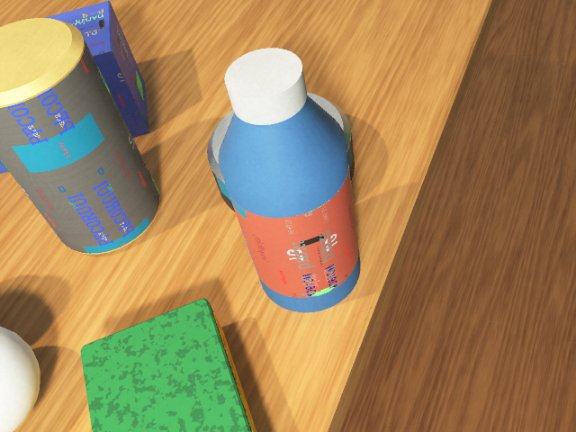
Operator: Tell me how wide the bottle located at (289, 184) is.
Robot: ~5.2 centimeters
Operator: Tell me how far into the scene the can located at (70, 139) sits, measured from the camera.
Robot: ~29.6 centimeters
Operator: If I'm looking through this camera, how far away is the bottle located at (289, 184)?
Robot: ~24.3 centimeters
